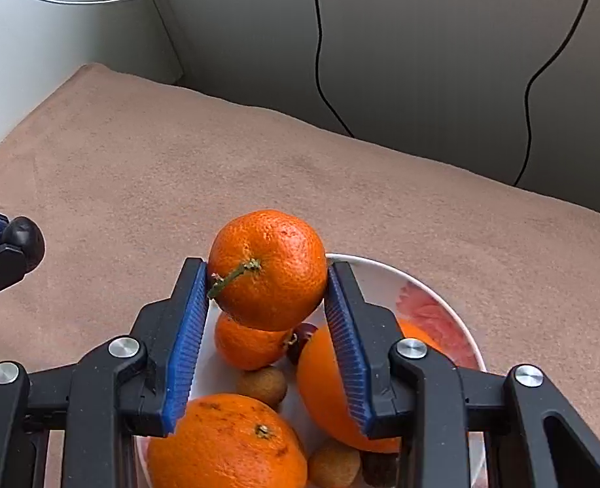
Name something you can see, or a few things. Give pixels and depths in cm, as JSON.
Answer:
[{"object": "floral plate", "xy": [445, 319], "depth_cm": 18.5}]

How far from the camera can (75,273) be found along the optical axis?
0.268 m

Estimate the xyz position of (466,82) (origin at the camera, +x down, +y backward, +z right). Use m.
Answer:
(-0.143, -0.333, 0.160)

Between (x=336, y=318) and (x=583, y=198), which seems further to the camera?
(x=583, y=198)

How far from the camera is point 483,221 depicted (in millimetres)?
242

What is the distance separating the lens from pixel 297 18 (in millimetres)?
368

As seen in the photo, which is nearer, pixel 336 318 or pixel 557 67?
pixel 336 318

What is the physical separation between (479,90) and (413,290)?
23.9 centimetres

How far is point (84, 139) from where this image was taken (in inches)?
13.51

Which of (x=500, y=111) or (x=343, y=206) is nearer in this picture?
(x=343, y=206)

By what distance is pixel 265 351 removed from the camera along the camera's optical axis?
181mm

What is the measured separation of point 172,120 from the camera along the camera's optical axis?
33.4 cm

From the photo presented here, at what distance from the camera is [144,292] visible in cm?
25.3

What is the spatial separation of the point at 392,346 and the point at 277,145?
242mm

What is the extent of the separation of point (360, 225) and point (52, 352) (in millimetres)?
227

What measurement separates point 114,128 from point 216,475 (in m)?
0.323

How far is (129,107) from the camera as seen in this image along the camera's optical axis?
35.6 cm

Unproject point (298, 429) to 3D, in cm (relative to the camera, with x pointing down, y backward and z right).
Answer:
(9.7, -19.4, 0.1)
